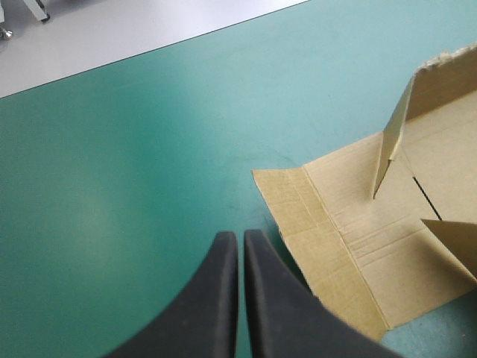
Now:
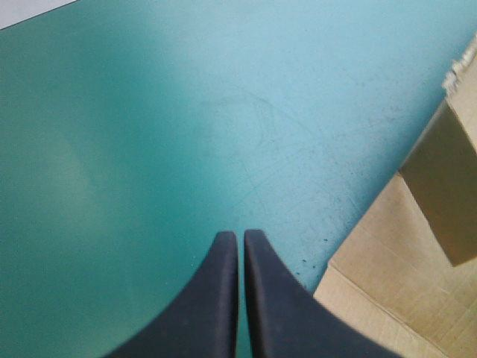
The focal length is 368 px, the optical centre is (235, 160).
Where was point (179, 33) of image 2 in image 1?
[211, 93]
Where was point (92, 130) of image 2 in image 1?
[125, 178]
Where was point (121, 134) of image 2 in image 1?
[151, 183]
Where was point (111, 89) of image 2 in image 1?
[145, 141]
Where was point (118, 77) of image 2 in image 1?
[152, 130]
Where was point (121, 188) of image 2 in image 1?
[147, 235]
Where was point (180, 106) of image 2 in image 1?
[208, 159]
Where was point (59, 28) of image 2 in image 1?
[104, 85]
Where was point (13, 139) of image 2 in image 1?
[52, 183]
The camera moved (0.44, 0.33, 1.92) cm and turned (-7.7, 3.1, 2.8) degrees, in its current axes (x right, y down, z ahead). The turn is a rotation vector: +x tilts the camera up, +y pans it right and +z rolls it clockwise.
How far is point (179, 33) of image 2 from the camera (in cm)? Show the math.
Same point in image 1: (211, 93)
Lens distortion: small
Without the rotation = (211, 93) rotated by (7.7, -3.1, -2.8) degrees = (185, 42)
Parallax in y = 42 - 33 = 9 px, too small to triangulate
Estimated depth ≈ 46.3 cm
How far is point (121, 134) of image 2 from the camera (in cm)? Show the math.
Same point in image 1: (151, 183)
Lens distortion: small
Without the rotation = (151, 183) rotated by (7.7, -3.1, -2.8) degrees = (130, 138)
Parallax in x = 130 - 121 = 9 px, too small to triangulate
Estimated depth ≈ 42.5 cm
